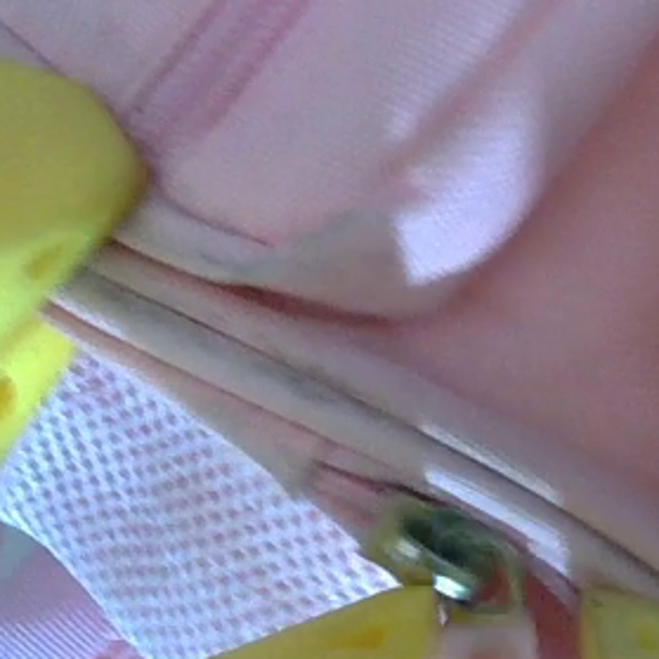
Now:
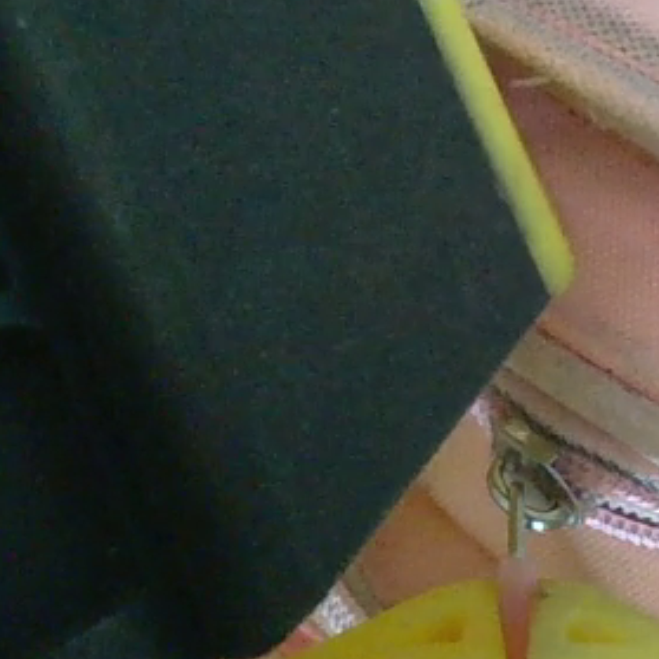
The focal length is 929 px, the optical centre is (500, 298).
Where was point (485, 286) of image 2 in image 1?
moved
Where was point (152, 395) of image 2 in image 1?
out of view
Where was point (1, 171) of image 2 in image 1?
out of view
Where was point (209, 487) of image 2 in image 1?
out of view
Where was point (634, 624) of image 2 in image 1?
on the gripper
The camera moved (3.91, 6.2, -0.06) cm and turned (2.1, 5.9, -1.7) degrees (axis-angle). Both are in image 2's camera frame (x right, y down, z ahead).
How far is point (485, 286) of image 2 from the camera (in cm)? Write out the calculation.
In image 1: it moved, so can't triangulate
Depth by eye ~ 7.3 cm
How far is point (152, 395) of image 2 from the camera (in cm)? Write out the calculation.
In image 1: out of view, so can't triangulate
Depth by eye ~ 5.5 cm
